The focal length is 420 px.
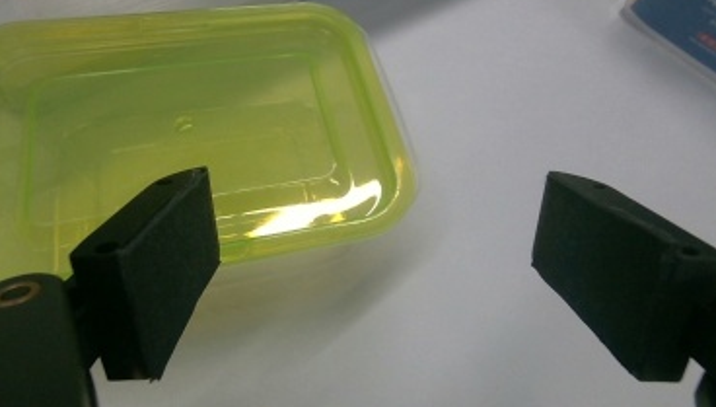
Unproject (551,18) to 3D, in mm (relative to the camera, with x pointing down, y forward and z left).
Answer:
(-124, 284, -129)

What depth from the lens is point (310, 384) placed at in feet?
0.522

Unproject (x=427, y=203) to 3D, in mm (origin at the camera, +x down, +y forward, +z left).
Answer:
(0, 203, -33)

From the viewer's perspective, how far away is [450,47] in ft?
0.839

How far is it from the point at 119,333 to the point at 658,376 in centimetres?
9.6

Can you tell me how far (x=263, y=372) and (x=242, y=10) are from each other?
0.145m

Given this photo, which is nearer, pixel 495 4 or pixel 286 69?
pixel 286 69

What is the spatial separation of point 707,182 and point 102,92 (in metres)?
0.309

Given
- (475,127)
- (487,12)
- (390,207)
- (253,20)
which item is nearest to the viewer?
(390,207)

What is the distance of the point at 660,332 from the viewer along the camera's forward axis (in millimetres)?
74

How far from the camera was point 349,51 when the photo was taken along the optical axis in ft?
0.573

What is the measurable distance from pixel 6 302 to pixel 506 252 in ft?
0.602

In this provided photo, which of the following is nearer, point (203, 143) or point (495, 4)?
point (203, 143)

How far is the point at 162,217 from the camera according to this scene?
0.079m

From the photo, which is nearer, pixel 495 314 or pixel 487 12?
pixel 495 314

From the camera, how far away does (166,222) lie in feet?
0.264

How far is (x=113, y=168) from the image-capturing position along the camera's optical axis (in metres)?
0.173

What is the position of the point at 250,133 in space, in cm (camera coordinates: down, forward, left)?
(-3.2, 18.9, 4.9)

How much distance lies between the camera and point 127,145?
0.579ft

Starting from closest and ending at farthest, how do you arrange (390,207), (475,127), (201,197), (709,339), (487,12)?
1. (709,339)
2. (201,197)
3. (390,207)
4. (475,127)
5. (487,12)

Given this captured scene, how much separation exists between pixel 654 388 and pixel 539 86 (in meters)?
0.166

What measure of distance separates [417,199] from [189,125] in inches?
4.31

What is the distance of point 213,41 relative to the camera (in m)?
0.172
